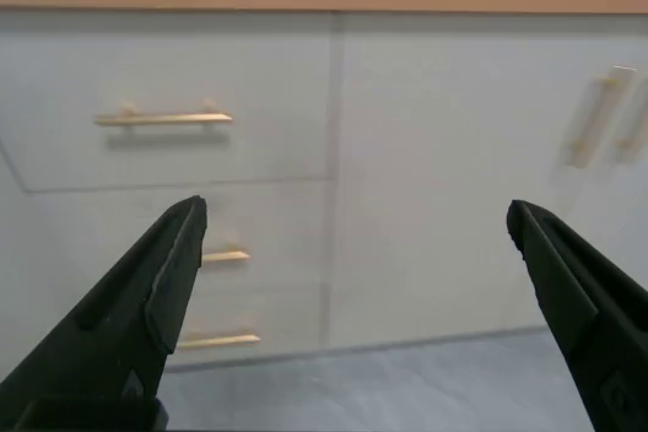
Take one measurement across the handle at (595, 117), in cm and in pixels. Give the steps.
True size ≈ 15.6 cm
Edge pixels: (572, 164), (622, 66)
Apparent size = √((622 - 572)² + (164 - 66)²) = 110 px
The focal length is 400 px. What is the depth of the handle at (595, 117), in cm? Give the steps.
Depth = focal length × true size / apparent size = 400 × 15.6 / 110 = 56.7 cm
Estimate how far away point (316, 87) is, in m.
0.482
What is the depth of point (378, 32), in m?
0.447
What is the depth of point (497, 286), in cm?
83.4
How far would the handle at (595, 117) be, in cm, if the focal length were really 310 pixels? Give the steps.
Depth = focal length × true size / apparent size = 310 × 15.6 / 110 = 44.0 cm
